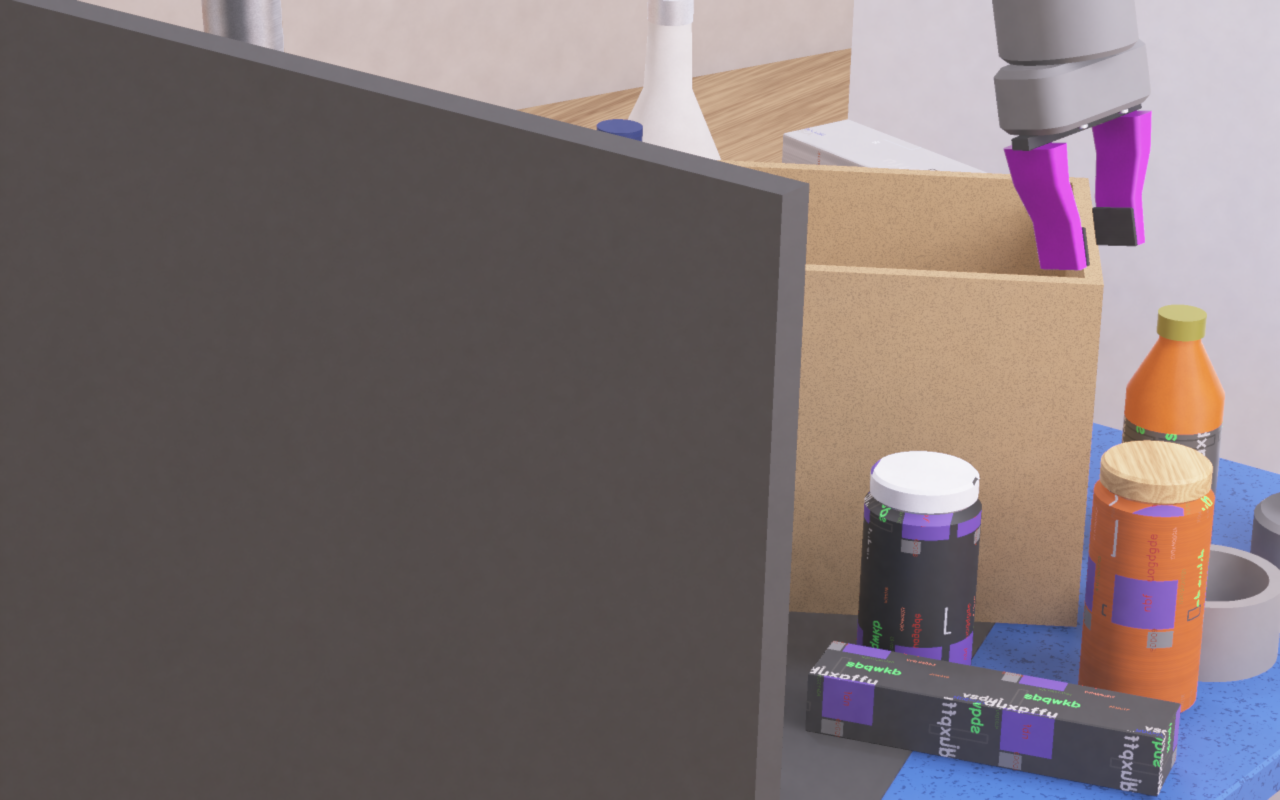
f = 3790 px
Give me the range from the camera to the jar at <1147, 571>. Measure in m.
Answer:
2.14 m
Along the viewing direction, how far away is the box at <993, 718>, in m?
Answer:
2.10 m
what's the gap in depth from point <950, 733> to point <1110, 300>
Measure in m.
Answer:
0.58 m
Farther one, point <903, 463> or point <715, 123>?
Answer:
Point <715, 123>
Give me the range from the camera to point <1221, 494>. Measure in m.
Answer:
2.49 m
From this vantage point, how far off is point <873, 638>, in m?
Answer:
2.18 m
